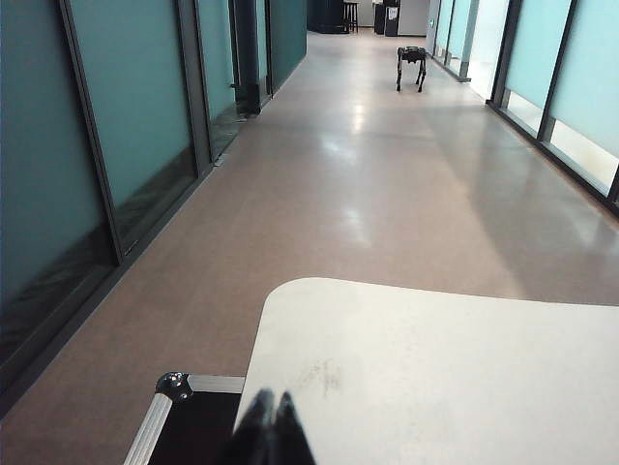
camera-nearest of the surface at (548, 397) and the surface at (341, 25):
the surface at (548, 397)
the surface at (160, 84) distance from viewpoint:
2.2 metres
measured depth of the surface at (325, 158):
3.3 metres
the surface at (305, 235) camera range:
2.2 metres
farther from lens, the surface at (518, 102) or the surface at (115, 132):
the surface at (518, 102)
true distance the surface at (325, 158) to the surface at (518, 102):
2.2 metres
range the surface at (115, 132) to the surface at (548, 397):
1.9 metres
